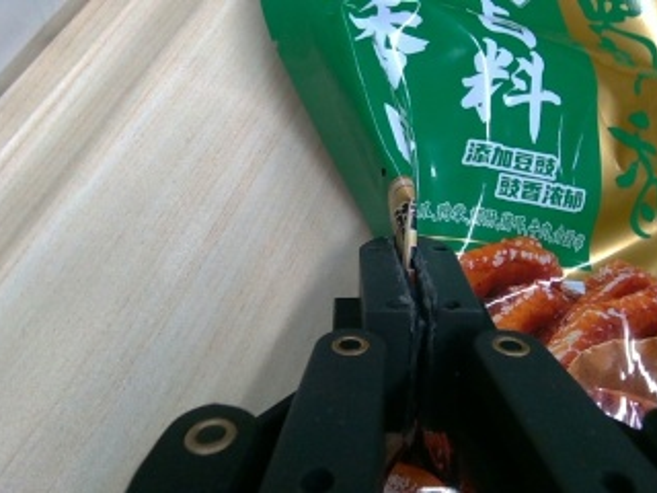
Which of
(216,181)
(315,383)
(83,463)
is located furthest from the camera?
(216,181)

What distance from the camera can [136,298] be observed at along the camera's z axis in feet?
0.372

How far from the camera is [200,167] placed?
0.423 ft

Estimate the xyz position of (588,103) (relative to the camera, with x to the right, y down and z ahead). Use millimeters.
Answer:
(70, -38, 114)

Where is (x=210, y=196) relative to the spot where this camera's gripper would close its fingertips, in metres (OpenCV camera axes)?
(-0.051, -0.021, 0.013)

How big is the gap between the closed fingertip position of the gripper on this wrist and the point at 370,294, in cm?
3.4

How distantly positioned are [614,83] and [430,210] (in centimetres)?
7.5

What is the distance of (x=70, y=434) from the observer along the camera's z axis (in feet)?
0.331

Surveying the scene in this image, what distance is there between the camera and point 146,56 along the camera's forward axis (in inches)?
5.60

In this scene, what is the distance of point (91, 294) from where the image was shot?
4.44 inches

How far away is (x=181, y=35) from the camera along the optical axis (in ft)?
0.482

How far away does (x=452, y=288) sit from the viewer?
80 millimetres

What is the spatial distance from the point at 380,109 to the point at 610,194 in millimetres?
69

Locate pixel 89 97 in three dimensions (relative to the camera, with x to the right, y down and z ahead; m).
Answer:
(-0.069, -0.043, 0.134)

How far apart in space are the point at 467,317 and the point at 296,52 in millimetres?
83

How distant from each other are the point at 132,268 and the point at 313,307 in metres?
0.046

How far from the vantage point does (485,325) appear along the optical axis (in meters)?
0.076

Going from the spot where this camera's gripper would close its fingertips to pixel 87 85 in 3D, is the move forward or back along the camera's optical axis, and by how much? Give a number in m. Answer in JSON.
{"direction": "forward", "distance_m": 0.024}

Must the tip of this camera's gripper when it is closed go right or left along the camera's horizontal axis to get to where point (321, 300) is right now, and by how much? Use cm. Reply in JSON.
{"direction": "left", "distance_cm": 2.0}

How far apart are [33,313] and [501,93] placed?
0.406 ft

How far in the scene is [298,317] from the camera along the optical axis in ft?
0.377

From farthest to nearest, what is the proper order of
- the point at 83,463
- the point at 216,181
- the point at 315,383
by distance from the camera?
the point at 216,181
the point at 83,463
the point at 315,383

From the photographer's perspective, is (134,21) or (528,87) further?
(134,21)

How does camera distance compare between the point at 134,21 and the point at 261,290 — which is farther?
the point at 134,21

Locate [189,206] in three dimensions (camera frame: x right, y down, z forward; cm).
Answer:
(-3.7, -1.1, 12.4)
